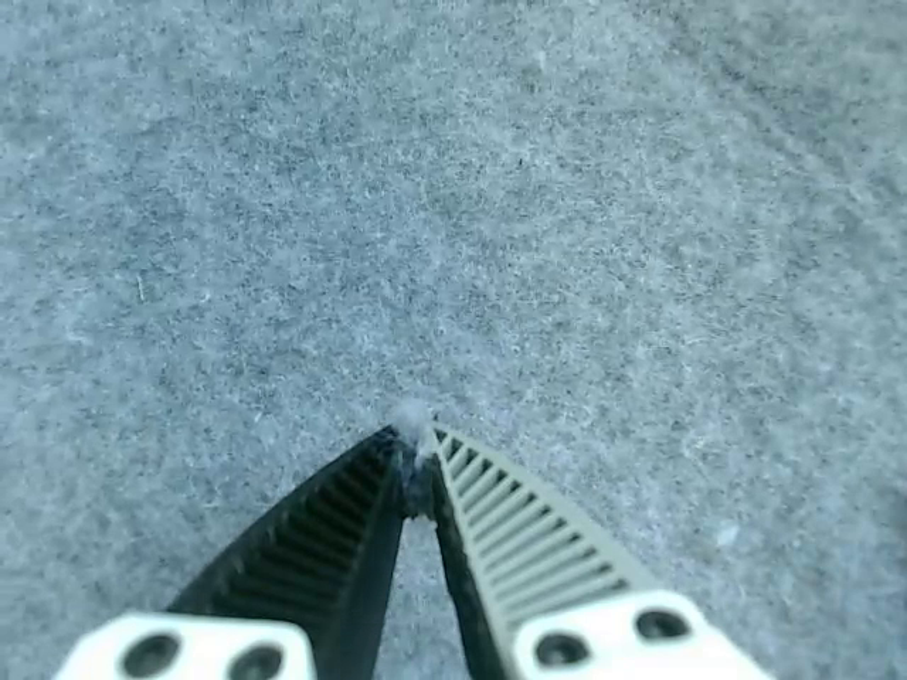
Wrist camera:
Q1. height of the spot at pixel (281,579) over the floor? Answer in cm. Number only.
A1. 7.9

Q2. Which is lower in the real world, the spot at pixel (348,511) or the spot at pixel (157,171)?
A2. spot at pixel (157,171)

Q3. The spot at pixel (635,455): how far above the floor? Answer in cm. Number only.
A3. 0.0

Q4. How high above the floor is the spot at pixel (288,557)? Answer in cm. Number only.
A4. 7.5

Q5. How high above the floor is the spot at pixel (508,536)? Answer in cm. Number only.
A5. 7.1

